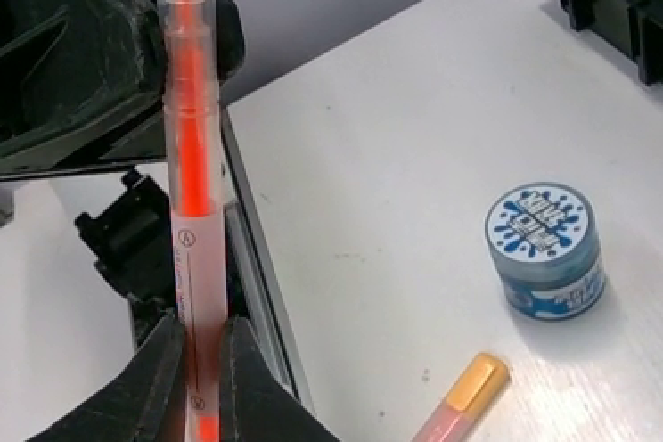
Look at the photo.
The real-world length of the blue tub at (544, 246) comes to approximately nine centimetres.
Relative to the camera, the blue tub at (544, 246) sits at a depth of forty-two centimetres.
